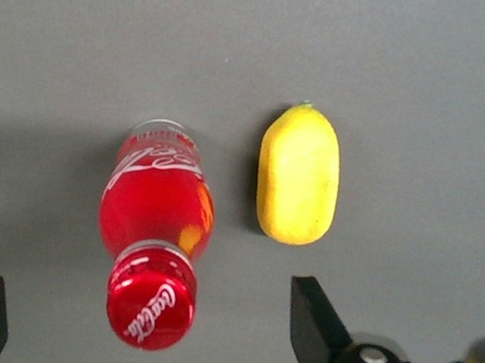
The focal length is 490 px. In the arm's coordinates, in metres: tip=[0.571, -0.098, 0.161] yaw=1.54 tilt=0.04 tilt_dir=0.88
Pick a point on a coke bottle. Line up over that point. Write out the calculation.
Coke bottle: at (153, 220)
Where the gripper would land: (142, 285)
Gap right in the picture ≈ 0.004 m
Gap up in the picture ≈ 0.012 m
Picture right, in the arm's axes = (cos(yaw), sin(yaw)) = (cos(1.54), sin(1.54)) = (0.031, 1.000)
Picture up, in the arm's axes = (-sin(yaw), cos(yaw)) = (-1.000, 0.031)
Move = gap right × picture right + gap up × picture up = 0.004 × (0.031, 1.000) + 0.012 × (-1.000, 0.031) = (-0.012, 0.004) m
New position = tip + move = (0.571, -0.098) + (-0.012, 0.004) = (0.559, -0.094) m
Length of the move = √((-0.012)² + 0.004²) = 0.013 m
Lined up to begin with (within 0.02 m)? 0.013 < 0.02, so yes
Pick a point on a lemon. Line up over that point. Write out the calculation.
Lemon: at (298, 172)
Where the gripper would land: (142, 285)
Gap right in the picture ≈ 0.084 m
Gap up in the picture ≈ 0.003 m
Picture right, in the arm's axes = (cos(yaw), sin(yaw)) = (cos(1.54), sin(1.54)) = (0.031, 1.000)
Picture up, in the arm's axes = (-sin(yaw), cos(yaw)) = (-1.000, 0.031)
Move = gap right × picture right + gap up × picture up = 0.084 × (0.031, 1.000) + 0.003 × (-1.000, 0.031) = (0.000, 0.084) m
New position = tip + move = (0.571, -0.098) + (0.000, 0.084) = (0.571, -0.014) m
Length of the move = √(0.000² + 0.084²) = 0.084 m
Lined up to begin with (within 0.02 m)? 0.084 ≥ 0.02, so no
